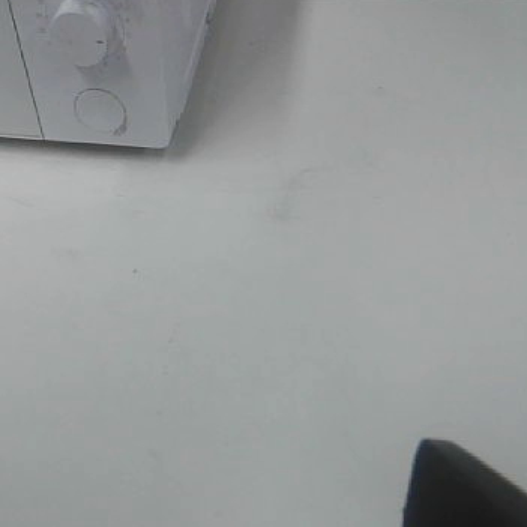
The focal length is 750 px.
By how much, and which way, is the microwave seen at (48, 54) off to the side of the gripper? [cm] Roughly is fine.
left: 8

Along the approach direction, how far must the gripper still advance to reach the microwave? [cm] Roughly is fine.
40

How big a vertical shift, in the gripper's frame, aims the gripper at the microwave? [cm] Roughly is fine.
up: 5

